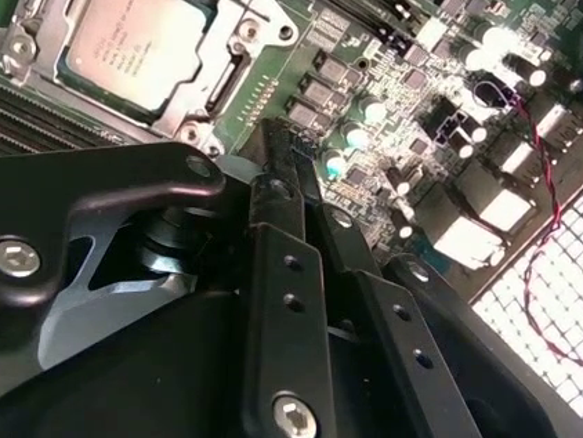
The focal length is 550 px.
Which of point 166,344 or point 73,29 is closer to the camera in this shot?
point 166,344

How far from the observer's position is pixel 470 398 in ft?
0.330

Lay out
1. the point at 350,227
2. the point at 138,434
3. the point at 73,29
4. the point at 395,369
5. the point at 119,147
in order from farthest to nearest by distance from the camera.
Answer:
the point at 73,29
the point at 350,227
the point at 119,147
the point at 395,369
the point at 138,434

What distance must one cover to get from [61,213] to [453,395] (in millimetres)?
63

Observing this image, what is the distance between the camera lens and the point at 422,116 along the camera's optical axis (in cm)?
22.4

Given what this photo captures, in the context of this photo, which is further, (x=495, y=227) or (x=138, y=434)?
(x=495, y=227)

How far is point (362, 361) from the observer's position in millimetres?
89

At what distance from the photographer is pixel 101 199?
0.287 ft

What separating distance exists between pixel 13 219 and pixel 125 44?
13.1 centimetres

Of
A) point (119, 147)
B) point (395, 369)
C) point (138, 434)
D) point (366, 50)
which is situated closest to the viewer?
point (138, 434)

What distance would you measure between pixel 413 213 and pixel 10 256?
0.199 m

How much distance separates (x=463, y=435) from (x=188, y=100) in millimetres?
159

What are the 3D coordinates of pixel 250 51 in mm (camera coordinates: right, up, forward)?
(-15, 61, 196)

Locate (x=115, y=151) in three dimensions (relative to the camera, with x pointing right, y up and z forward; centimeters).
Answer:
(-3.3, 1.3, 10.0)

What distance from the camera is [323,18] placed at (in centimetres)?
19.8

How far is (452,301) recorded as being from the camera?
0.116 metres

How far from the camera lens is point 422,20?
0.194 metres

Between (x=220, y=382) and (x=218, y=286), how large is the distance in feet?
0.101

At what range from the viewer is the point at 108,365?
67 millimetres

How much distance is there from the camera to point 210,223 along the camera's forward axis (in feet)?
0.359

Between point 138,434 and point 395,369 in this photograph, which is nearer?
point 138,434

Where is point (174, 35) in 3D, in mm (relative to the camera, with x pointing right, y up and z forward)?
(-41, 65, 188)

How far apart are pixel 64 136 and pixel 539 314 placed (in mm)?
190
